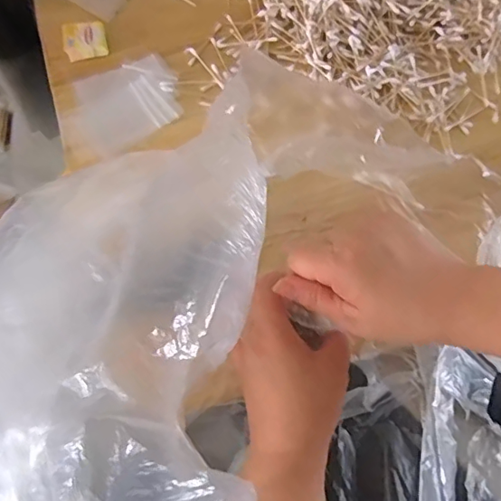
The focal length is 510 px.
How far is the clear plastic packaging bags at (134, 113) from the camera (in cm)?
56.1
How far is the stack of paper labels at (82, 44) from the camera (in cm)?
58.7
